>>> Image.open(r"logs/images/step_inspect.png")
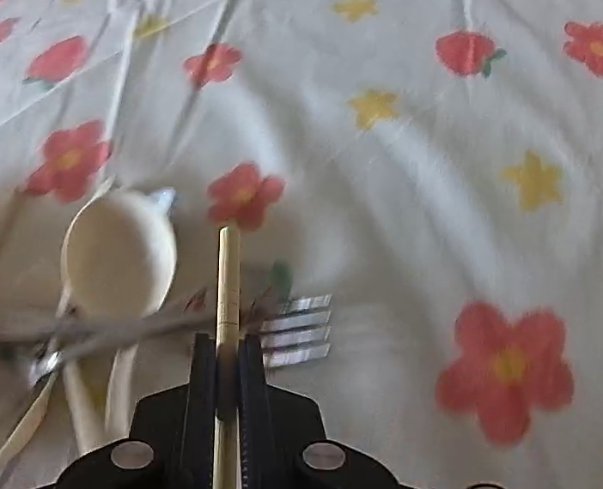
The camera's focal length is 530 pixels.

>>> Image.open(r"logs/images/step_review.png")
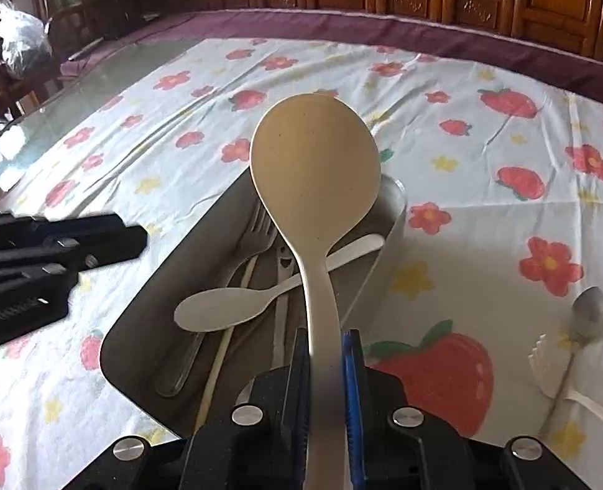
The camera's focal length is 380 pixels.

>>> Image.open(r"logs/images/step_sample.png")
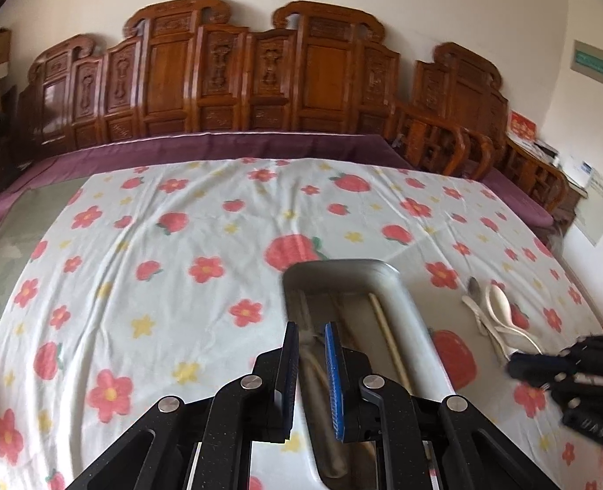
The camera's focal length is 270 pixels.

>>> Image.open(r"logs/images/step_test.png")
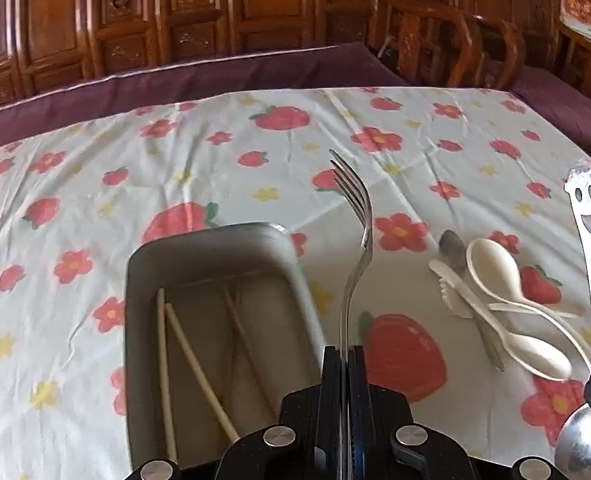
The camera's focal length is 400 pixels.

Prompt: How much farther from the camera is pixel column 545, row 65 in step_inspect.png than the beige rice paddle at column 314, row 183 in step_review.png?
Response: 0.100 meters

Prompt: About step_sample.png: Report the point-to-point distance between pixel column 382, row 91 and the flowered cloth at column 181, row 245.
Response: 1.181 meters

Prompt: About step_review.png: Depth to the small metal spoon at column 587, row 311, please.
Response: 0.213 meters

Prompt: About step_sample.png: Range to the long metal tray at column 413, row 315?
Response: 0.228 meters

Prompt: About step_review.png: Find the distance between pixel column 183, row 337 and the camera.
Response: 0.257 meters

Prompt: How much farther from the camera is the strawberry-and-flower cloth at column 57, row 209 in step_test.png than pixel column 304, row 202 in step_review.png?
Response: 0.254 meters

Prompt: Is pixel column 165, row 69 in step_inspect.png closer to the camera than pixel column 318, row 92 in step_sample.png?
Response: yes

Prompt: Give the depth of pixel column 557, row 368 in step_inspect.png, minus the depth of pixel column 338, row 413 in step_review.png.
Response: 0.079 meters

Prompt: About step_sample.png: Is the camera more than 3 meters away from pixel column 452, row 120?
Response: no

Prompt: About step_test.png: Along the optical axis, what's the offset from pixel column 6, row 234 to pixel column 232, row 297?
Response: -0.060 meters

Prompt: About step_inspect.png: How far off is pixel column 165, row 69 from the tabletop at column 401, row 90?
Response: 0.139 meters

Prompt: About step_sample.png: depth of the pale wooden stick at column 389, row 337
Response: 0.261 meters

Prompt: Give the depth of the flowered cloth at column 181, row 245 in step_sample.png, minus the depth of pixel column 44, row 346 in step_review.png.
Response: 0.077 meters

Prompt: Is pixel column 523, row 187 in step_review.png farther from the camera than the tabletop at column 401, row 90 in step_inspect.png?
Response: yes

